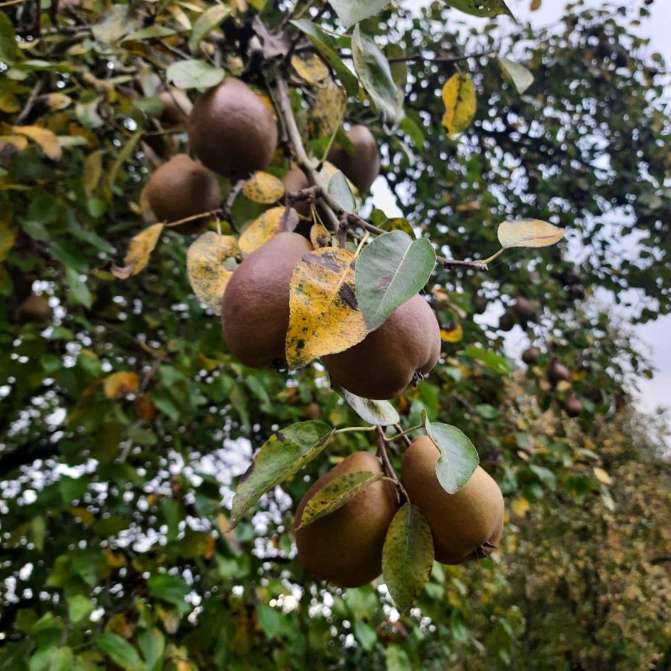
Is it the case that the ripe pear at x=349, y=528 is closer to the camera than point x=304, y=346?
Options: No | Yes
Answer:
No
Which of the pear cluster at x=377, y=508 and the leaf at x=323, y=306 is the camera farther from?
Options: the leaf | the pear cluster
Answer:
the pear cluster
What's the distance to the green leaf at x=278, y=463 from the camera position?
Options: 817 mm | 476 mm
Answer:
476 mm
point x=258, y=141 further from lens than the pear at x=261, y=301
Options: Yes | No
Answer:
Yes
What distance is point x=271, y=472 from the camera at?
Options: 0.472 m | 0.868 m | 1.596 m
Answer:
0.472 m
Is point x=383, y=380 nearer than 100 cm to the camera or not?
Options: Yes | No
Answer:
Yes
